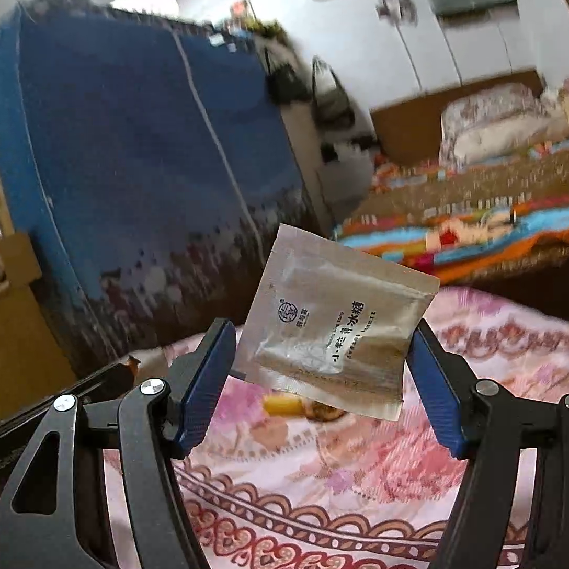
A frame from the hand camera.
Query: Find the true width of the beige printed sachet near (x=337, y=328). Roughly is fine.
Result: 60 millimetres
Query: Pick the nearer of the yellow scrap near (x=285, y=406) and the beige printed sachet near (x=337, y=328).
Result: the beige printed sachet
